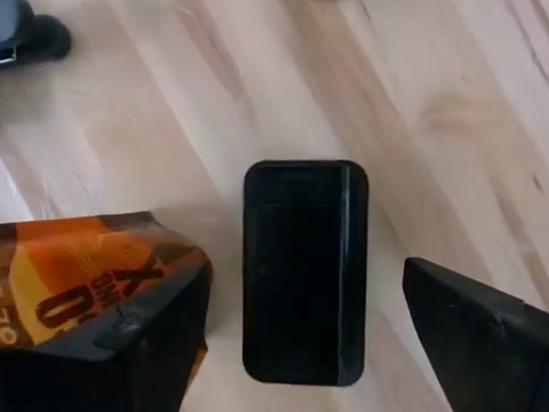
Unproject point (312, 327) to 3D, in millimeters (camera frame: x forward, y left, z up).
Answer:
(91, -9, -30)

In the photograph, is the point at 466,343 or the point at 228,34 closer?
the point at 466,343

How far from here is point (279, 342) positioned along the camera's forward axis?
93 millimetres

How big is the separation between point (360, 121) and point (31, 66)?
16.1 cm

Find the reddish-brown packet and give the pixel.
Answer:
[44,286]

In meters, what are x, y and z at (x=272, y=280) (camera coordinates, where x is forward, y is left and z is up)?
(0.092, 0.000, -0.019)

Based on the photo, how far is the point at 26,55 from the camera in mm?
167

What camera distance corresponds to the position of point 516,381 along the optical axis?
6.3cm

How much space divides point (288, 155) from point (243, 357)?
0.100 meters

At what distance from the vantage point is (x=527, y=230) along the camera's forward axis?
0.165 metres

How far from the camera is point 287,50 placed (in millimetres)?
170

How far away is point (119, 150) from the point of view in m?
0.178

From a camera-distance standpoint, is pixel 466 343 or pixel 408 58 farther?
pixel 408 58

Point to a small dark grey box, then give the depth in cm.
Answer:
(304,269), 9.1 cm

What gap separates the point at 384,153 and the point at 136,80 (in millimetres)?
121

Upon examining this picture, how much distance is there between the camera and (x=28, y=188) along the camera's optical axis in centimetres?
18.3

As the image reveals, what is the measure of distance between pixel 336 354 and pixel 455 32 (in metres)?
0.149

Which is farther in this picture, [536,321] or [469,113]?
[469,113]

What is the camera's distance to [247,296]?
9.4 cm
